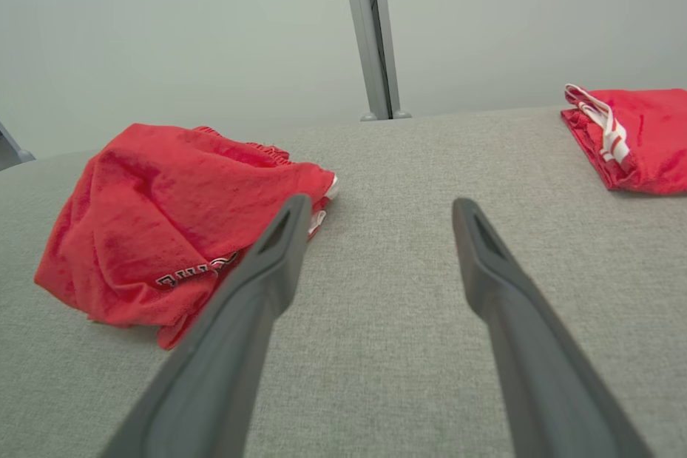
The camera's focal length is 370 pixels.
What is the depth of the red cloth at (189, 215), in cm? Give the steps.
True size ≈ 12.7 cm
Edge pixels: (146, 324), (221, 136)
Size in the image = √((221 − 146)² + (324 − 136)²) = 202 px
Distance from the camera = focal length × true size ÷ size in the image = 370 × 12.7 ÷ 202 = 23.3 cm
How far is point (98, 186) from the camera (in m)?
0.206
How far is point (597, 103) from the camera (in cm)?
35.4
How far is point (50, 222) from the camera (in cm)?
36.2
